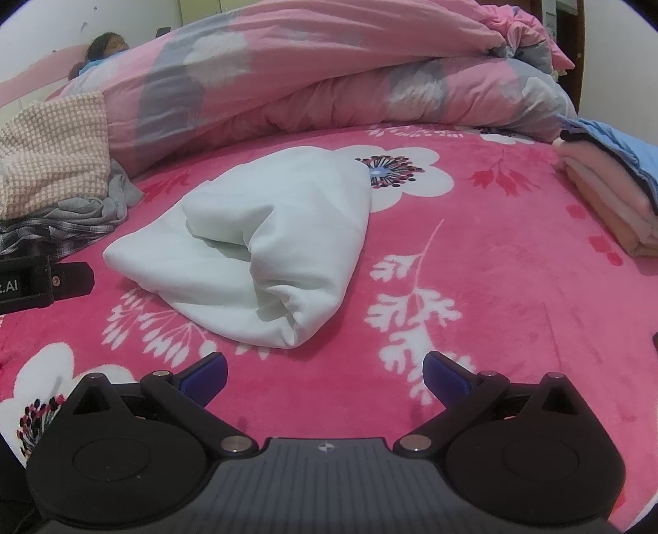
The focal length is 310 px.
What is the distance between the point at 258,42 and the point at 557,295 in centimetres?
57.5

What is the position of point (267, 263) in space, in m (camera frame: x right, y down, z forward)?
(-0.039, -0.012, 0.193)

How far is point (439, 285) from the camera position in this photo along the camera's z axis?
24.5 centimetres

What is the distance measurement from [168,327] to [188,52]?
0.504 metres

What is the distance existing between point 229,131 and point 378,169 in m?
0.342

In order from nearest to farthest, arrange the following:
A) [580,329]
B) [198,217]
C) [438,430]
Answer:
[438,430] < [580,329] < [198,217]

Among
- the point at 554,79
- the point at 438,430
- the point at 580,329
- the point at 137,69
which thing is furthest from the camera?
the point at 554,79

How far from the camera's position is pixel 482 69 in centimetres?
49.9

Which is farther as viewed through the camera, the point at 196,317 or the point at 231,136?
the point at 231,136

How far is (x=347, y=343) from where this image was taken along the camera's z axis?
0.211m

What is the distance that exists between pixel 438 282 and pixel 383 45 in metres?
0.495

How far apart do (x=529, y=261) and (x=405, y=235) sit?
0.134 metres

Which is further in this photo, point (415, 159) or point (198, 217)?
point (415, 159)

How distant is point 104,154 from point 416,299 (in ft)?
1.916

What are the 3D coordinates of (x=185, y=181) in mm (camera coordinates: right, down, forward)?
(-257, -182, 489)

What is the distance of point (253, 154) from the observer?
53.2 centimetres

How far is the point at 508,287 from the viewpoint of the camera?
0.236 meters

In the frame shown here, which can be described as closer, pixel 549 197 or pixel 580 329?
pixel 580 329

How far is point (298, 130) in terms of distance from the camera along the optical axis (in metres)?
0.596

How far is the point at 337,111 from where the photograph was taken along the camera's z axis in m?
0.564

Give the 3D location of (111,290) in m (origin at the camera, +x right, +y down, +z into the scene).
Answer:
(-0.240, 0.008, 0.278)

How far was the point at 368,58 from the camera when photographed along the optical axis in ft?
1.548

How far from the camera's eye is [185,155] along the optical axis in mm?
569
